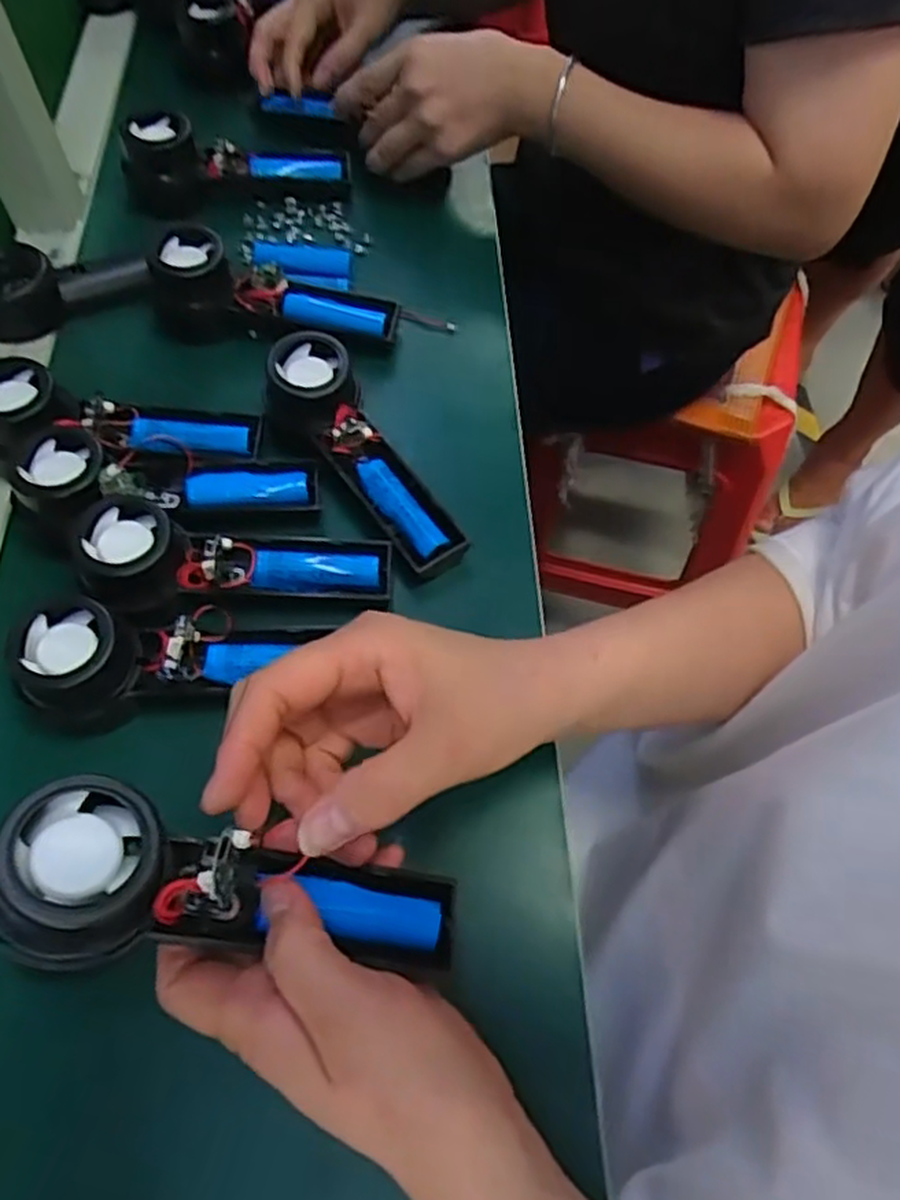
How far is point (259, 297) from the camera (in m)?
0.487
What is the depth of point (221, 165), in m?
0.562
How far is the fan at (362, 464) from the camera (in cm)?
45.1
